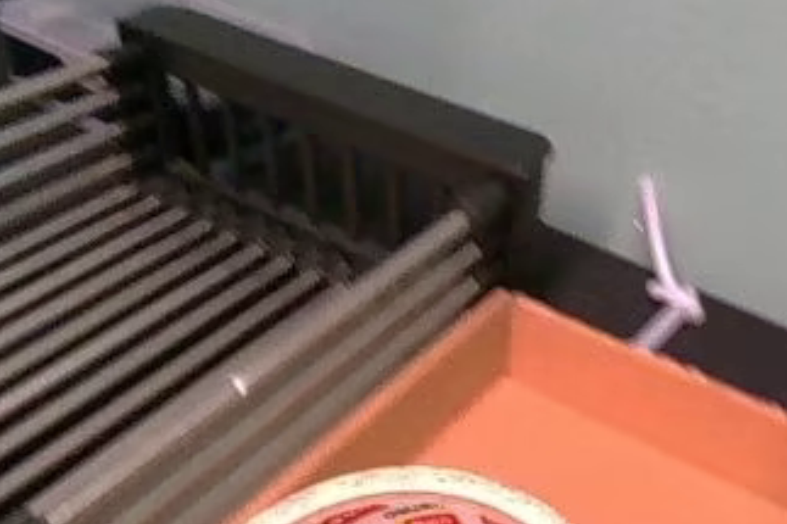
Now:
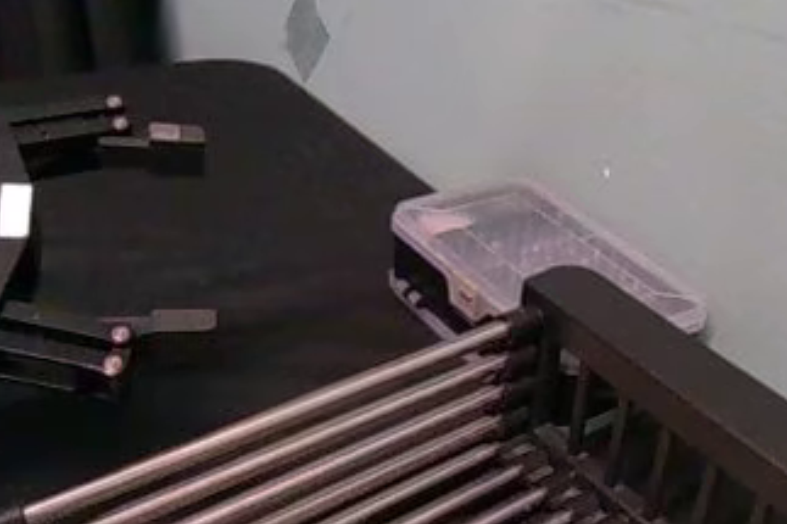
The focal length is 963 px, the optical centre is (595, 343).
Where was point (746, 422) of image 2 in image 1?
[320, 84]
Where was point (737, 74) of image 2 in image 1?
out of view
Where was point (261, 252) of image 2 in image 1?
out of view
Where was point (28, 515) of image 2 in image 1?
out of view
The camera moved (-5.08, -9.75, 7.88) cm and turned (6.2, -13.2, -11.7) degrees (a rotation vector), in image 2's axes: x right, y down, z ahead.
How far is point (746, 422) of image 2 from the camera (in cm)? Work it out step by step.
Same point in image 1: (320, 84)
Lens distortion: small
With the camera's turn undone = (320, 84) rotated by (-6.2, 13.2, 11.7) degrees = (595, 174)
Shift in y = 174 - 422 = -248 px
Pixels from centre = 174 - 343 = -169 px
Depth = (focal length * move down - pixels from centre * move ahead) / shift = (963 * (-9.75) - (-169) * 7.88) / (-248) = (-9389.25 - (-1331.72)) / (-248) = -8057.53 / (-248) = 32.5 cm
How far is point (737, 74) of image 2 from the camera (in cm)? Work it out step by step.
Same point in image 1: out of view, so can't triangulate
Depth by eye ~ 41.7 cm
